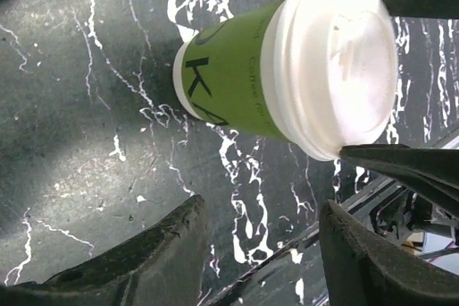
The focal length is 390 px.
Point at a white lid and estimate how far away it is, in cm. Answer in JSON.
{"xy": [337, 73], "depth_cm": 16.6}
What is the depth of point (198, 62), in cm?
21.2
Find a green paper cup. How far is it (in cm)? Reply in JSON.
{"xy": [284, 73], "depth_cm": 16.1}
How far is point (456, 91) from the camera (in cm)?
59.9
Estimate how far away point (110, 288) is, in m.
0.063
